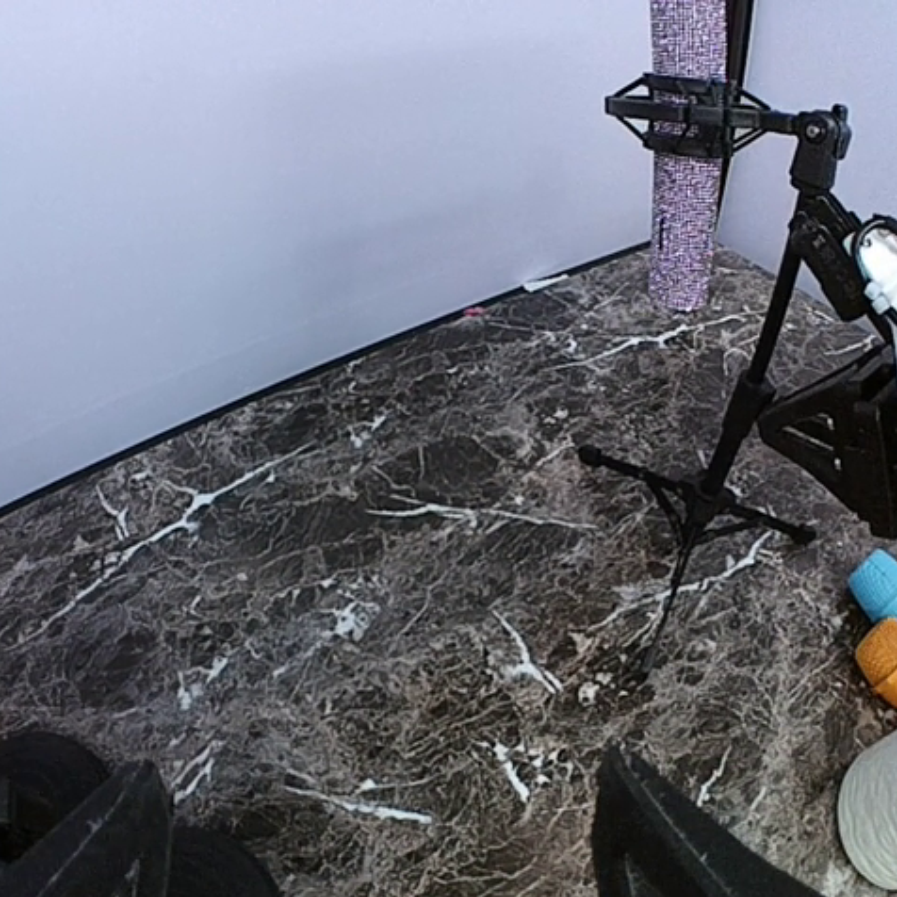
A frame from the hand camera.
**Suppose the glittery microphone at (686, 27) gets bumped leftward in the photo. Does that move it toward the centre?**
yes

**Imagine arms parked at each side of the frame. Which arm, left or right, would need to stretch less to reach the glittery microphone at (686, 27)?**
right

